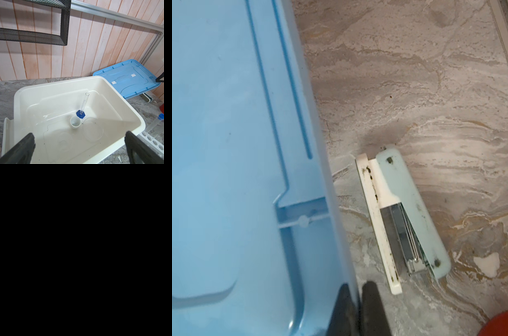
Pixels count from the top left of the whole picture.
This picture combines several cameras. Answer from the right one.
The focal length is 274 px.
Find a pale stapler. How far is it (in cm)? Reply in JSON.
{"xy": [403, 215], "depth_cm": 21.7}
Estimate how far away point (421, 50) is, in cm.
26.3
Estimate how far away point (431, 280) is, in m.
0.232
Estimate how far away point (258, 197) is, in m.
0.104
